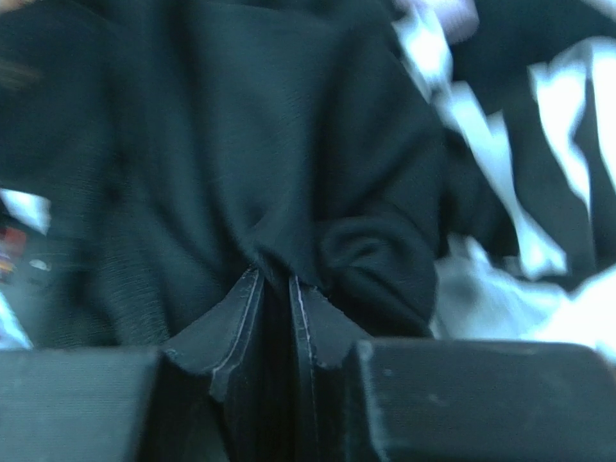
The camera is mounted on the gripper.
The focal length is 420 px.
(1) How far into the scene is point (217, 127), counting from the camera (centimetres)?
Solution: That's 15.9 centimetres.
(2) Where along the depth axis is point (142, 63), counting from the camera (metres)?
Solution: It's roughly 0.165 metres from the lens.
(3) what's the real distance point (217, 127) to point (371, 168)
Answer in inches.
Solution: About 2.4 inches, straight-line.
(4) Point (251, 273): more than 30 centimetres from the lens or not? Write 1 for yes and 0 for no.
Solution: 0
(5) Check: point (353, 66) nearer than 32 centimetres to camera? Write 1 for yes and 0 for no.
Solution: 1
